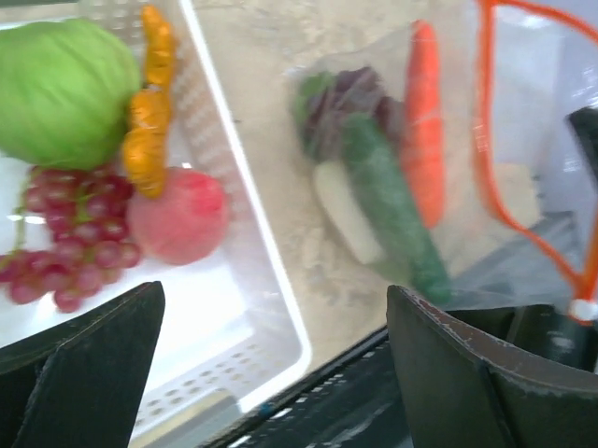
my fingertips and the grapes located at (70, 252): how far apart? Approximately 18.5 centimetres.
how far ahead along the gripper direction is the carrot located at (423, 121) Approximately 20.2 centimetres.
How far sideways must you move the gripper to be aligned with the carrot located at (423, 121)? 11.3 centimetres to the right.
